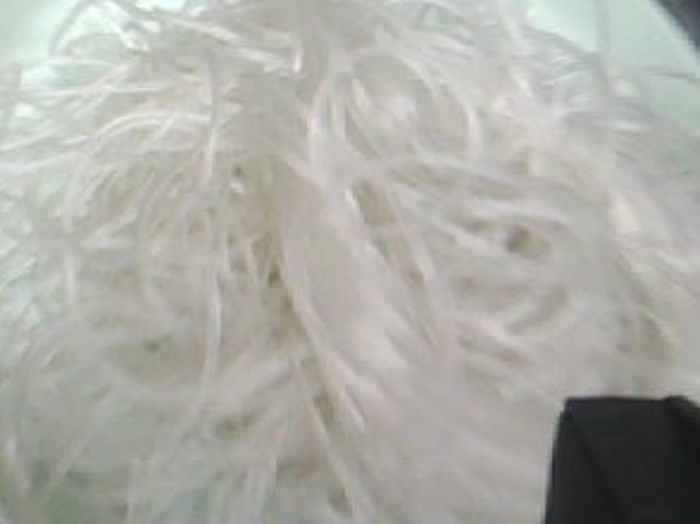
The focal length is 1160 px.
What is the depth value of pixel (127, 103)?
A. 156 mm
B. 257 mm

B

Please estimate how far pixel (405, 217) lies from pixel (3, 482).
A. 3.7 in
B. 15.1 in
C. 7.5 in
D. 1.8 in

A

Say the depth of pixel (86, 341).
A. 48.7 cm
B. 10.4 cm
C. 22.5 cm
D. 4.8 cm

C

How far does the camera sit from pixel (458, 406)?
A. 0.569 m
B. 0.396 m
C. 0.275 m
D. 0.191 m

D

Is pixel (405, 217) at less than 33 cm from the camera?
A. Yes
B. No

A

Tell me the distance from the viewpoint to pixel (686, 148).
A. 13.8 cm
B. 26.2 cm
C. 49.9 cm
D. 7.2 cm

B

